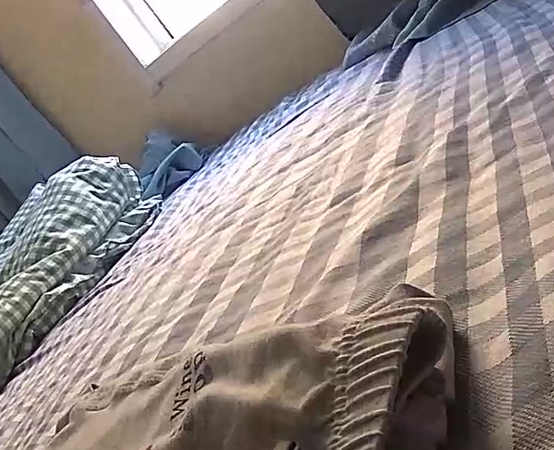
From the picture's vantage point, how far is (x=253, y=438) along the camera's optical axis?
0.161 metres

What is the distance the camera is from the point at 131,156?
5.412 ft

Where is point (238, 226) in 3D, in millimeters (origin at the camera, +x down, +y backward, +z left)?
(1, -603, 37)

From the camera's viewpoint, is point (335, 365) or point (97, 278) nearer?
point (335, 365)

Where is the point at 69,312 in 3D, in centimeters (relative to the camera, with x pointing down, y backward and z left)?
(13.1, -94.6, 33.8)

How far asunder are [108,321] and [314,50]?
920mm

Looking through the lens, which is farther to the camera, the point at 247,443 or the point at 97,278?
the point at 97,278

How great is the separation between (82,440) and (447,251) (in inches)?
7.34

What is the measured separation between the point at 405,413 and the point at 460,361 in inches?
2.15

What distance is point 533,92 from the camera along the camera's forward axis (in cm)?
37.7

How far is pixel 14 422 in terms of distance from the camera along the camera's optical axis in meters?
0.628

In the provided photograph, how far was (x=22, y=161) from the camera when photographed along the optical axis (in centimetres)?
161.2

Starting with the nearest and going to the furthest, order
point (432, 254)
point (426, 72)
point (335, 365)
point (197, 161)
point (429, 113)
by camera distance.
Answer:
point (335, 365), point (432, 254), point (429, 113), point (426, 72), point (197, 161)

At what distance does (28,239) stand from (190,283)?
2.184 ft

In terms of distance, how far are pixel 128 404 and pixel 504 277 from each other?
163 millimetres

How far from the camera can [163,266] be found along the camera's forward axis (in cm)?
70.1

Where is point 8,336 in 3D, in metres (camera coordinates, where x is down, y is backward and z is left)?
(0.161, -0.901, 0.431)

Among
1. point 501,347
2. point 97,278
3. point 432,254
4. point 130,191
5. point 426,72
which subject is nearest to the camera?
point 501,347

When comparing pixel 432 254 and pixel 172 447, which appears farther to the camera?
pixel 432 254

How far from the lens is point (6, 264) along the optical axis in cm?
109.6

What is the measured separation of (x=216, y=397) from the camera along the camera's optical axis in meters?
0.177

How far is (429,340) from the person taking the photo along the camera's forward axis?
0.158 m

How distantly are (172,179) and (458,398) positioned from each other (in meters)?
1.297
